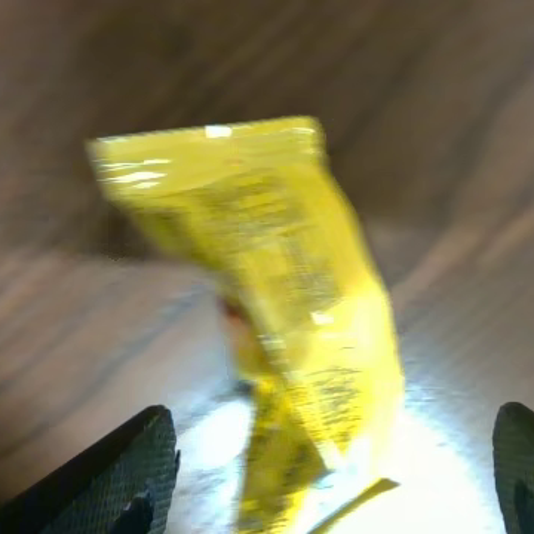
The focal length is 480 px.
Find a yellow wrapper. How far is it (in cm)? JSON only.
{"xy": [226, 192], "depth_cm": 10.4}
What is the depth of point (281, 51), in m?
0.12
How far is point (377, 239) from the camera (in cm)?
13.8
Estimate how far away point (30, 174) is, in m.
0.12
